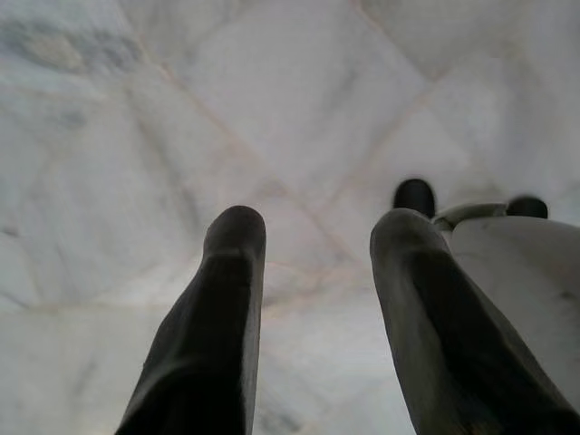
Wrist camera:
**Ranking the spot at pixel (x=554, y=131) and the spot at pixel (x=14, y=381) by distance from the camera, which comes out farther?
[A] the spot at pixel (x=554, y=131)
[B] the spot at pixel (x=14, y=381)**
B

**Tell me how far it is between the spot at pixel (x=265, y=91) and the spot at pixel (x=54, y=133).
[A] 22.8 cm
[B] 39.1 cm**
B

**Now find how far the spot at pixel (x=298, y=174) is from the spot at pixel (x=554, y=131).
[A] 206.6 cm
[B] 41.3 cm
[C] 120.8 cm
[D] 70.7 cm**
B

